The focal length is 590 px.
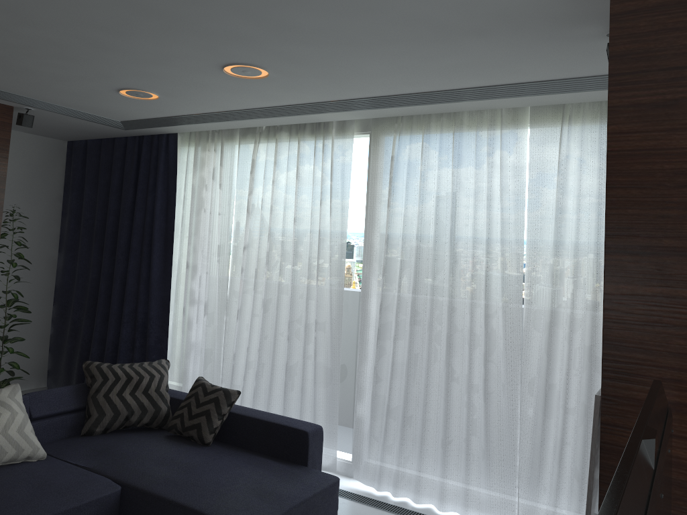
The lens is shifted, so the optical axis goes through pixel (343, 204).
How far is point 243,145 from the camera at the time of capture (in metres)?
4.94

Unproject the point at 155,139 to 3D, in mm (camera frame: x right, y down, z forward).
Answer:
(-1709, -589, 5381)

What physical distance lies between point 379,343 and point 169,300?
2.07 m

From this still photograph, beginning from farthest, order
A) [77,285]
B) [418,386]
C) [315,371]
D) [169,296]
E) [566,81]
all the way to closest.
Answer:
1. [77,285]
2. [169,296]
3. [315,371]
4. [418,386]
5. [566,81]

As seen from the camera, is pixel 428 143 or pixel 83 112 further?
pixel 83 112

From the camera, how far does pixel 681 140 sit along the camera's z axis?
1771 mm

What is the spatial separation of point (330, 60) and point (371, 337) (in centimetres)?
203

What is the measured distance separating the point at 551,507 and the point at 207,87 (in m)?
3.20

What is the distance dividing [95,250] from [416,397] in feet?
11.2

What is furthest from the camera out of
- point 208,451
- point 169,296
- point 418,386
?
point 169,296

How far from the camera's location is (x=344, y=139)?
14.5ft

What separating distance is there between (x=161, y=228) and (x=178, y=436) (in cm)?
196

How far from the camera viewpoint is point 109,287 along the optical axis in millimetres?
5535

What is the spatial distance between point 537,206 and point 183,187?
122 inches

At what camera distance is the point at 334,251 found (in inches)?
173

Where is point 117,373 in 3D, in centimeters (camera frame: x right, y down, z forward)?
(-153, 115, 403)

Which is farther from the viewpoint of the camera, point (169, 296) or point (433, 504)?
point (169, 296)

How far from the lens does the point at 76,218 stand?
19.2 ft

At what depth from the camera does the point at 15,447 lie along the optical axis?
3256 millimetres

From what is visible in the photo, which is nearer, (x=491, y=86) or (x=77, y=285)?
(x=491, y=86)

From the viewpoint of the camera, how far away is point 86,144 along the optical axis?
233 inches

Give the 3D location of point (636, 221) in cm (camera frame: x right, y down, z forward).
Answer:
(89, 5, 181)

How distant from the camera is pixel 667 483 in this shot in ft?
4.27
